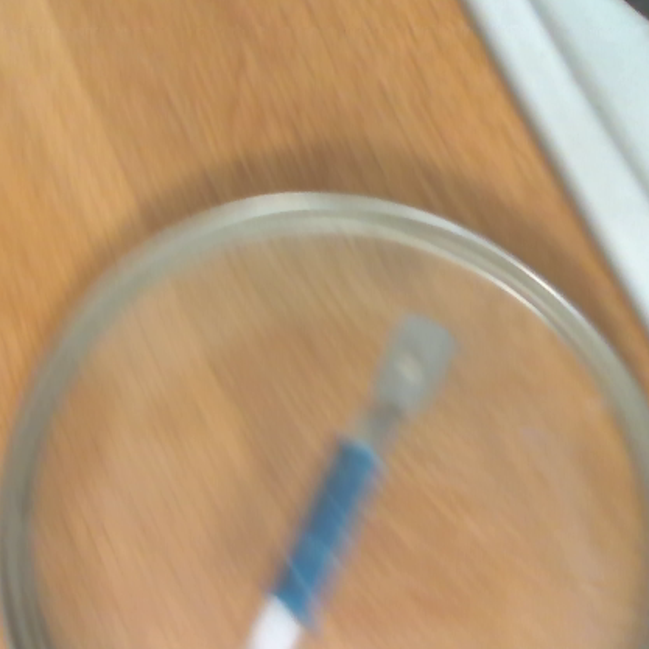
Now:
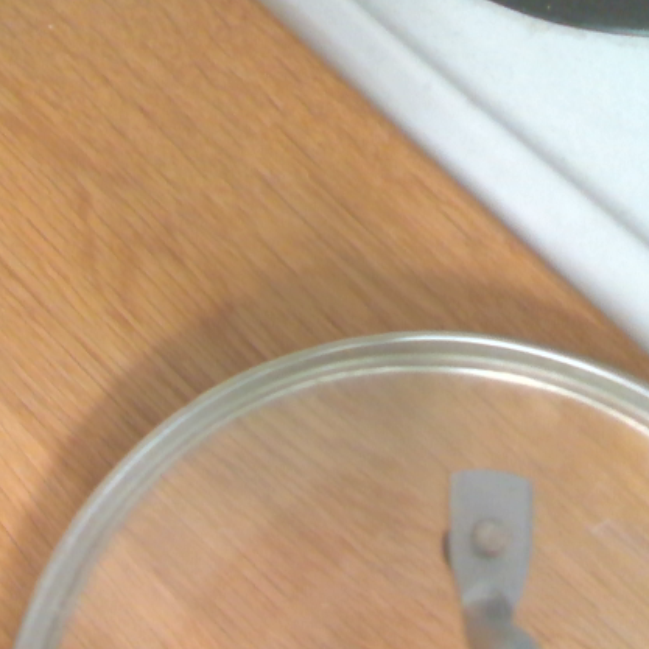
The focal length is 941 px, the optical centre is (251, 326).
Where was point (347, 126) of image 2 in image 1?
[465, 68]
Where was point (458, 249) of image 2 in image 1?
[515, 193]
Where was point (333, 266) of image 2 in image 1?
[413, 175]
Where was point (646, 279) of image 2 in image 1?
out of view
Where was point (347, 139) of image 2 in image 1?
[461, 78]
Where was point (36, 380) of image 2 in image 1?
[163, 189]
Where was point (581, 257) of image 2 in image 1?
[612, 230]
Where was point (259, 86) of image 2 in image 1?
[406, 14]
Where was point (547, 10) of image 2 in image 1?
out of view
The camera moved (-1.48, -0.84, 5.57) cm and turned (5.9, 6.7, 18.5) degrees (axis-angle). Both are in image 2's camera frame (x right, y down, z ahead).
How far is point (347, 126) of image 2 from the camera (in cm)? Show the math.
Same point in image 1: (465, 68)
Lens distortion: small
Corrected for the turn = (465, 68) rotated by (-5.9, -6.7, -18.5) degrees = (276, 136)
Disparity in x = 276 - 347 = -71 px
Pixels from centre = 276 - 251 = 25 px
Depth = (focal length × move right - pixels from centre × move ahead) / disparity = (941 × (-1.48) - 25 × 5.57) / (-71) = (-1392.68 - 139.25) / (-71) = -1531.93 / (-71) = 21.6 cm
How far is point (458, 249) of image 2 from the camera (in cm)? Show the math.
Same point in image 1: (515, 193)
Lens distortion: small
Corrected for the turn = (515, 193) rotated by (-5.9, -6.7, -18.5) degrees = (361, 234)
Disparity in x = 361 - 458 = -97 px
Pixels from centre = 361 - 251 = 110 px
Depth = (focal length × move right - pixels from centre × move ahead) / disparity = (941 × (-1.48) - 110 × 5.57) / (-97) = (-1392.68 - 612.7) / (-97) = -2005.38 / (-97) = 20.7 cm
